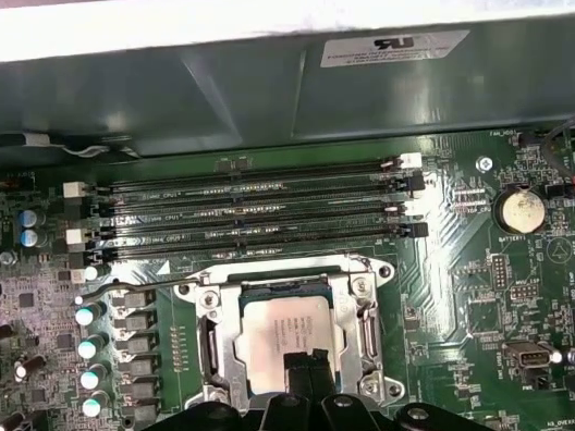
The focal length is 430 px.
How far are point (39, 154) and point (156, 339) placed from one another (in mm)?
97

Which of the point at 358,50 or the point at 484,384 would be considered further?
the point at 484,384

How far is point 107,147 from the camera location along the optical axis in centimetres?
18.4

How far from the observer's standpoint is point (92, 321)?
196 millimetres

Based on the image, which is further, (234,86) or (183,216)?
(183,216)

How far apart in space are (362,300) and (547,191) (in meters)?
0.103

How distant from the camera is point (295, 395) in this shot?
113 millimetres

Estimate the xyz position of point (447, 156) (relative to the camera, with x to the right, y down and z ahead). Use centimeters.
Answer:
(7.6, -2.8, 20.5)

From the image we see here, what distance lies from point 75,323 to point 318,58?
0.173 m

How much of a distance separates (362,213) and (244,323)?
2.90 inches

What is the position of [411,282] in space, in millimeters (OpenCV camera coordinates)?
(58, 31, 205)

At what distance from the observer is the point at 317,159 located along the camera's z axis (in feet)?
0.664

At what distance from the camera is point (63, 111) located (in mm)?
131

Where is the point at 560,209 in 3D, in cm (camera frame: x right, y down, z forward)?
(13.1, -0.3, 20.7)

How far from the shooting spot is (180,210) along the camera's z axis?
20.1cm

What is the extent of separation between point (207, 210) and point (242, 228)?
0.060ft

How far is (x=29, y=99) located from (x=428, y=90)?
116 mm

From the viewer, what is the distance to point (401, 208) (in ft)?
0.630

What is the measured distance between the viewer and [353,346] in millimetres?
197

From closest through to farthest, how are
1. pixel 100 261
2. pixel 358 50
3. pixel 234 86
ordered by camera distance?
pixel 358 50 < pixel 234 86 < pixel 100 261

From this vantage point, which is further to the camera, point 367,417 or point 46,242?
point 46,242

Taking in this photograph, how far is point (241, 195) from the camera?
0.661 ft

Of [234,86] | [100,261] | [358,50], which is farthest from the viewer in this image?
[100,261]
